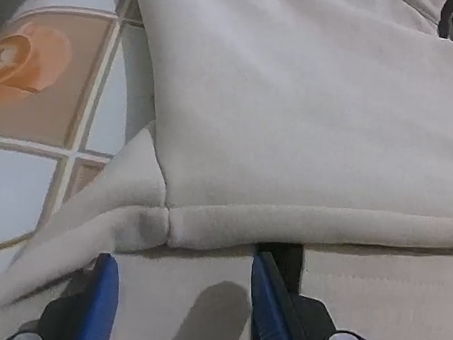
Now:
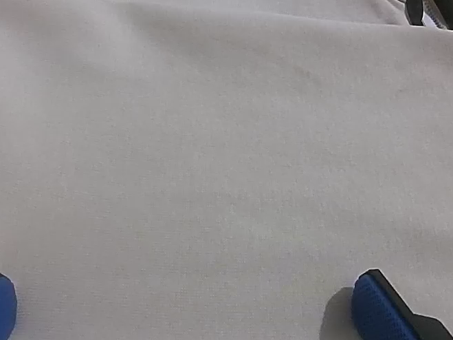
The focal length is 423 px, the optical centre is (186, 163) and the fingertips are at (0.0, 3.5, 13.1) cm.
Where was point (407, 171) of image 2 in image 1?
[440, 114]
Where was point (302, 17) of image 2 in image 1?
[376, 16]
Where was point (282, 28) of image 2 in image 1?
[367, 19]
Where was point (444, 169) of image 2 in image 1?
out of view
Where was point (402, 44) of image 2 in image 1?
[436, 48]
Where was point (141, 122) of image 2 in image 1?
[288, 47]
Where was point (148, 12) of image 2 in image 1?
out of view
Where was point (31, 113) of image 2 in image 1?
[220, 22]
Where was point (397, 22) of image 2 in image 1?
[433, 35]
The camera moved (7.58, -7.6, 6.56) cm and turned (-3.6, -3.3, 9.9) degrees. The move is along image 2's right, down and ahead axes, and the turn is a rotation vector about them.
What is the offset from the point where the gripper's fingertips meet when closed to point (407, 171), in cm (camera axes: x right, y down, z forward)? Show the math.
Same point in image 1: (440, 114)
Lens distortion: too large to triangulate
Estimated depth ≈ 14.8 cm
Right of the camera ≈ 8.6 cm
Down from the camera ≈ 0.3 cm
Offset = (right, down, depth) − fingertips = (8.6, 0.3, 14.8) − (0.0, 3.5, 13.1) = (8.6, -3.2, 1.7) cm
Would the fingertips close on that exact spot? no
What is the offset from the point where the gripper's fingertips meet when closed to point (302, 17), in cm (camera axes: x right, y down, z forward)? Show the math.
Same point in image 1: (376, 16)
Lens distortion: too large to triangulate
Estimated depth ≈ 19.1 cm
Right of the camera ≈ 5.6 cm
Down from the camera ≈ -7.0 cm
Offset = (right, down, depth) − fingertips = (5.6, -7.0, 19.1) − (0.0, 3.5, 13.1) = (5.6, -10.5, 6.0) cm
Would the fingertips close on that exact spot? no
